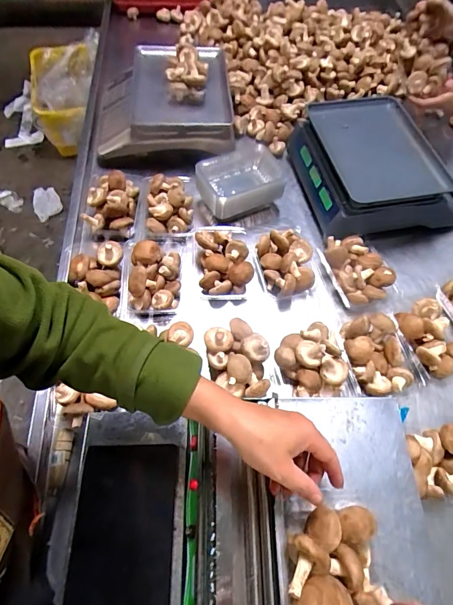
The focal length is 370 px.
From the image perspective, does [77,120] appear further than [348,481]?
Yes

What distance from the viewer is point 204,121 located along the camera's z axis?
88.8 cm

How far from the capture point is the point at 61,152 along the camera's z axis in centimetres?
207.5

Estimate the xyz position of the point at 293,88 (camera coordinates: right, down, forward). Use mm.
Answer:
(190, -607, 1064)

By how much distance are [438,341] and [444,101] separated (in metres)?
0.59

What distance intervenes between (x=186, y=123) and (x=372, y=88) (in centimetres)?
63.5

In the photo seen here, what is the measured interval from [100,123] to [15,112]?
65.72 inches

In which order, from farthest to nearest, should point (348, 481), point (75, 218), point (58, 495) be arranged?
1. point (75, 218)
2. point (58, 495)
3. point (348, 481)

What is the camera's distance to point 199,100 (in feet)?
3.02

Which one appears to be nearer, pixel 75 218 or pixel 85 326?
pixel 85 326

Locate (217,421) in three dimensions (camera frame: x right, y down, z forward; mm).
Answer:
(-9, 122, 384)

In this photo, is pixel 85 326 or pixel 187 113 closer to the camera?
pixel 85 326

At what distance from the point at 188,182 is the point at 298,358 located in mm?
526

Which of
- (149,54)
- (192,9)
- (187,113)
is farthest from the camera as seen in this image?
(192,9)

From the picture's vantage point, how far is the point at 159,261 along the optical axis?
2.502ft

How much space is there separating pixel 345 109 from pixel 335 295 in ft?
1.52

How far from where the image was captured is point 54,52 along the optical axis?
203.4cm

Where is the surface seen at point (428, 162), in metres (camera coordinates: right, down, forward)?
(0.444, -0.307, 0.821)

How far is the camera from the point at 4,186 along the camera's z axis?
197.6cm

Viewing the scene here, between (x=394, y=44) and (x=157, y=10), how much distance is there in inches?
31.70

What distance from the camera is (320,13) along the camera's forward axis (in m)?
1.12

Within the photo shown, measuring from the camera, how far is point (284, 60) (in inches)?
41.52

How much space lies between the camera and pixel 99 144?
0.91 metres
